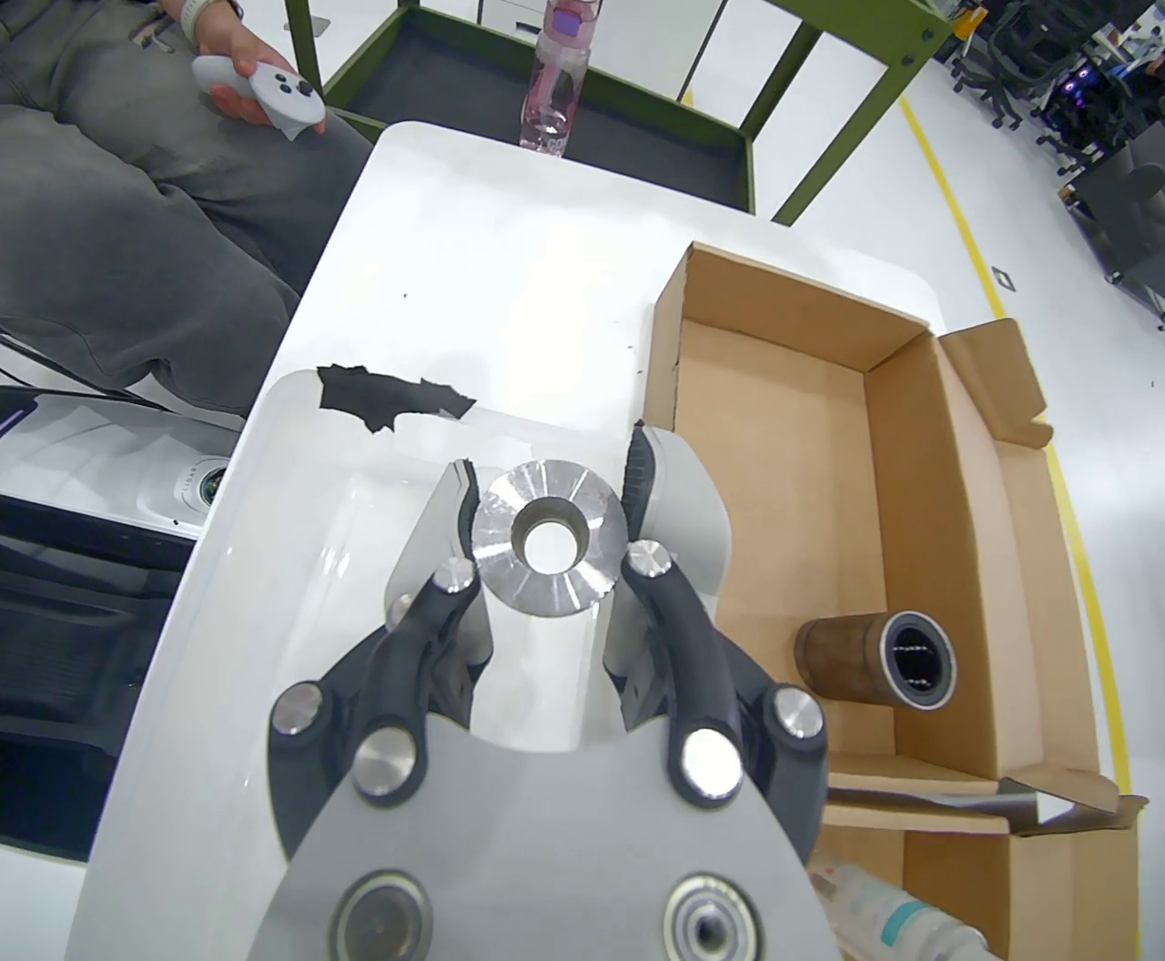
Tell me how wide the dark cylinder at pixel x=856, y=645 is. Reply in plain English.

Roughly 0.05 m.

